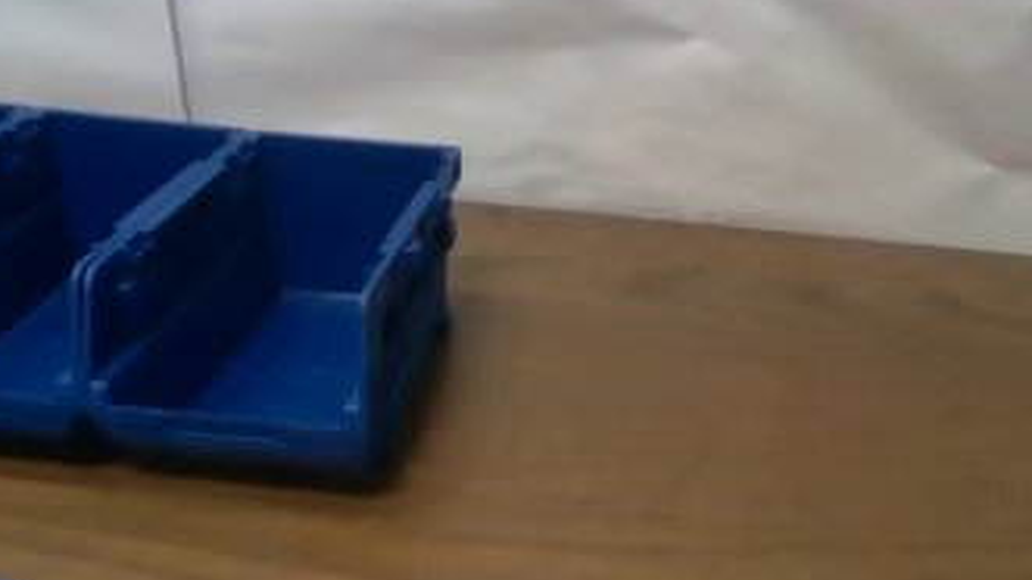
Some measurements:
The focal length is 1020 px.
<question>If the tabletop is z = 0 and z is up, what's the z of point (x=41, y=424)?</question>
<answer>1.0 inches</answer>
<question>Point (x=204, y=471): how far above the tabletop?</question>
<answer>0.0 inches</answer>
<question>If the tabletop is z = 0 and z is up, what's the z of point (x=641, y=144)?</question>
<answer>2.3 inches</answer>
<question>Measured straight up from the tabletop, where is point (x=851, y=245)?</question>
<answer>0.0 inches</answer>
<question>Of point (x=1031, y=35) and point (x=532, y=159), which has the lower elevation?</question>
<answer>point (x=532, y=159)</answer>
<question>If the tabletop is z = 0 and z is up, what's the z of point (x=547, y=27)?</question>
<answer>4.6 inches</answer>
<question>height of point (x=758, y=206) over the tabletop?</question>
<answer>1.1 inches</answer>
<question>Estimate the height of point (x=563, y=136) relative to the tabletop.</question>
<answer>2.3 inches</answer>
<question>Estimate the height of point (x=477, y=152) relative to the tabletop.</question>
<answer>1.7 inches</answer>
